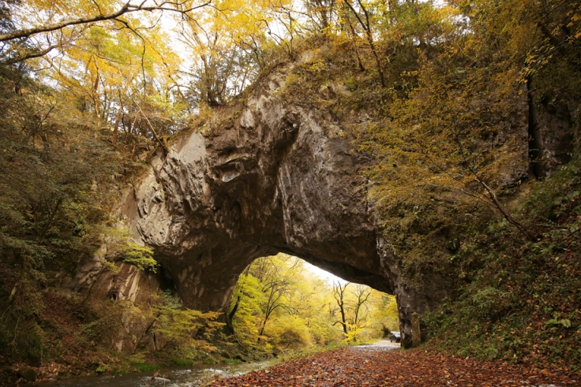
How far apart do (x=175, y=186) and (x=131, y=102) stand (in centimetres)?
481

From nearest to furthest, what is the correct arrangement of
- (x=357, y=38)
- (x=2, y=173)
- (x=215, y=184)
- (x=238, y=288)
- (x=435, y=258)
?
(x=2, y=173)
(x=435, y=258)
(x=357, y=38)
(x=215, y=184)
(x=238, y=288)

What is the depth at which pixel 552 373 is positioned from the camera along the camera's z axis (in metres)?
3.39

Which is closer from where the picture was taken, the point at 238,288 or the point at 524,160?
the point at 524,160

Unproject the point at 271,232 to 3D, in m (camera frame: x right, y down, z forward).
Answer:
(-0.93, 2.03, 14.54)

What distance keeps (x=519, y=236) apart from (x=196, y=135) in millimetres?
13539

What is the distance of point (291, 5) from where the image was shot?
40.2 feet

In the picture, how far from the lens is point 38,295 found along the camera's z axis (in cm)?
958

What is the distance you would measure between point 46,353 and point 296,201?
30.0 feet

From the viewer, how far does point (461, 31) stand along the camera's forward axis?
988cm

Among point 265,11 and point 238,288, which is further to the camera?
point 238,288

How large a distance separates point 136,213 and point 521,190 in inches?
631

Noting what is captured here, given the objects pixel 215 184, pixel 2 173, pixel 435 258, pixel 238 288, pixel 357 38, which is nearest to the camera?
pixel 2 173

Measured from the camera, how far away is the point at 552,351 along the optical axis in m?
3.76

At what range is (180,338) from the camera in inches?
480

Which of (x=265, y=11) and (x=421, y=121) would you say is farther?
(x=265, y=11)

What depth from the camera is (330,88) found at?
11.4 m

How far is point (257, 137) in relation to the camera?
12.7 meters

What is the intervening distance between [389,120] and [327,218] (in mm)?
4193

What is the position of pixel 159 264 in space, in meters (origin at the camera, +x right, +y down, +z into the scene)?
(-6.79, 3.69, 14.88)

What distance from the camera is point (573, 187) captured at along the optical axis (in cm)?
554

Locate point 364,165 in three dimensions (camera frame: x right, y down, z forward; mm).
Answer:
(2681, -997, 10154)

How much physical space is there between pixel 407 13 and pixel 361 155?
5780 millimetres
